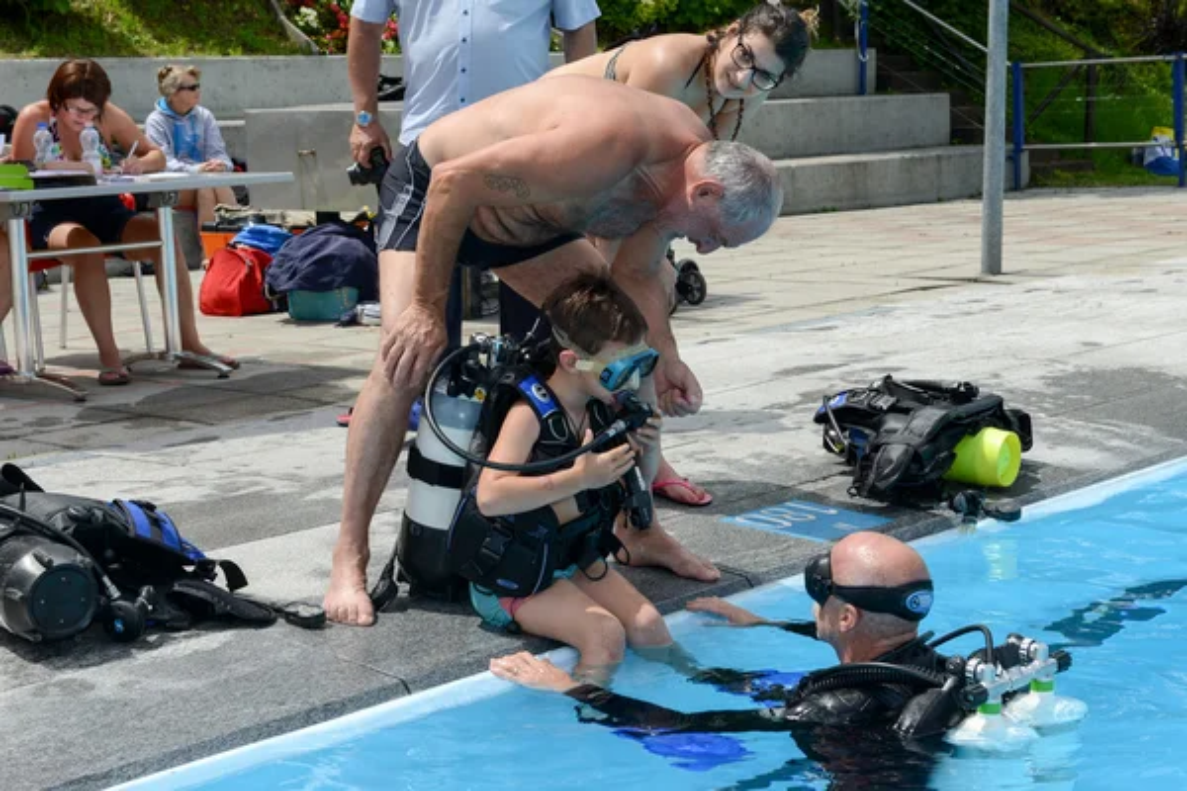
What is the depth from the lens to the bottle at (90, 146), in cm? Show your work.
Edge pixels: (89, 123), (97, 176)
Actual size across the line of sight ≈ 27.9 cm
Size in the image = √((97 − 89)² + (176 − 123)²) = 54 px
Focal length ≈ 1680 px
Distance = focal length × actual size ÷ size in the image = 1680 × 27.9 ÷ 54 = 868.0 cm
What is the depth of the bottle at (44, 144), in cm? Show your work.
Edge pixels: (44, 122), (44, 167)
Actual size across the line of sight ≈ 23.6 cm
Size in the image = 167 − 122 = 45 px
Distance = focal length × actual size ÷ size in the image = 1680 × 23.6 ÷ 45 = 881.1 cm
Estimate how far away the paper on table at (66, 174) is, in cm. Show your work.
Edge pixels: (34, 173), (92, 173)
Actual size across the line of sight ≈ 28.4 cm
Size in the image = 92 − 34 = 58 px
Distance = focal length × actual size ÷ size in the image = 1680 × 28.4 ÷ 58 = 822.6 cm
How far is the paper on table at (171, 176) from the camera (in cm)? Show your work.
Edge pixels: (147, 177), (189, 174)
Actual size across the line of sight ≈ 21.6 cm
Size in the image = √((189 − 147)² + (177 − 174)²) = 42 px
Distance = focal length × actual size ÷ size in the image = 1680 × 21.6 ÷ 42 = 864.0 cm
